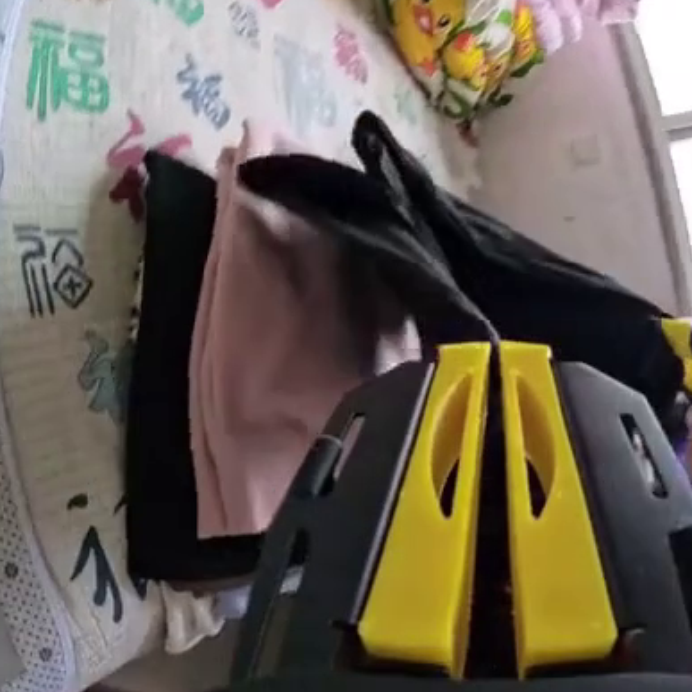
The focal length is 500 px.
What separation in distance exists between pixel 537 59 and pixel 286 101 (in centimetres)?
97.5

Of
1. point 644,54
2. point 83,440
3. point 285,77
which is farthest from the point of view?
point 644,54

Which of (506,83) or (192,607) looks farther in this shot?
(506,83)

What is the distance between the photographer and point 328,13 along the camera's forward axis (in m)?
0.939

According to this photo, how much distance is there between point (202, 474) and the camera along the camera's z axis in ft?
1.642

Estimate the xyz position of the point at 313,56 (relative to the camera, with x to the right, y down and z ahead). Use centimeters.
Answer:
(-8.9, -54.6, 88.3)

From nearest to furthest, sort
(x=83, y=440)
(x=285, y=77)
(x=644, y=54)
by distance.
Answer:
(x=83, y=440)
(x=285, y=77)
(x=644, y=54)

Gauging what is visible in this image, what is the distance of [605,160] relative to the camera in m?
1.400

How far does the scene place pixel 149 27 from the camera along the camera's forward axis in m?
0.570

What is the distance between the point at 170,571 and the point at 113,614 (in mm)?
77

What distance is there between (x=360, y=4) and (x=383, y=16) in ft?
0.343

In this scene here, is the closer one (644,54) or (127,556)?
(127,556)

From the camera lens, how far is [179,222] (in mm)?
532

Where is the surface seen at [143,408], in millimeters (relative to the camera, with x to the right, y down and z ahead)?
(-214, 64, 518)

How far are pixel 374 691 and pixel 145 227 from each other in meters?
0.593

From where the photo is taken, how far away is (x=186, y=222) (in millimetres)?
537

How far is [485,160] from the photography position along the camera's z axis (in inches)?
64.05

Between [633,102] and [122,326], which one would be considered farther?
[633,102]

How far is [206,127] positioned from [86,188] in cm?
21.1

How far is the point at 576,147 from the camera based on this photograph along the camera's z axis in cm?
144.3

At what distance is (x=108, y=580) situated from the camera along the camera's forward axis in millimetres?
456

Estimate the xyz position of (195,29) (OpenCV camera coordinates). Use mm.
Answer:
(-241, -438, 636)

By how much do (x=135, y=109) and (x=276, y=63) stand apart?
12.86 inches
